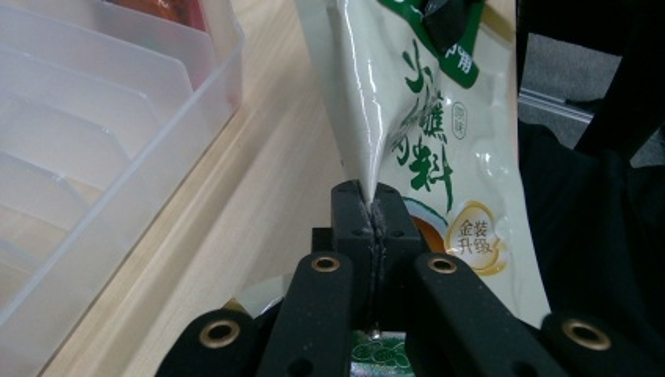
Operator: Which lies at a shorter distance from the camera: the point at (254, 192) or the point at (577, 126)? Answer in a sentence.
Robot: Pretty sure it's the point at (254, 192).
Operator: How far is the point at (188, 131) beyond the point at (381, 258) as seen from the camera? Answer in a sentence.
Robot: The gap is 9.8 centimeters.
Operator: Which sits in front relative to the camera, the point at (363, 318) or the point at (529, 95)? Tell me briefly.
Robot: The point at (363, 318), it seems.
